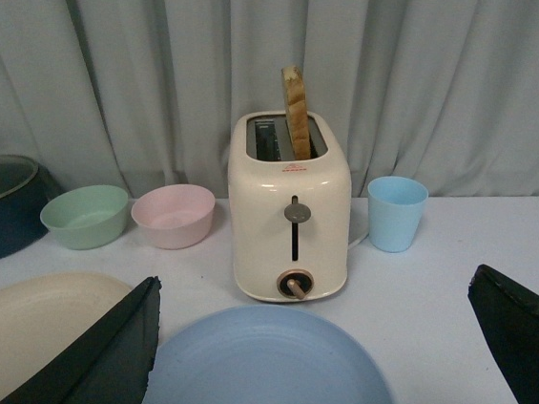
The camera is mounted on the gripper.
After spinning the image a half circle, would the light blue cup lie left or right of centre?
left
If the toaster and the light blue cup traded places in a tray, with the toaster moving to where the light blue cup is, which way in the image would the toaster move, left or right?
right
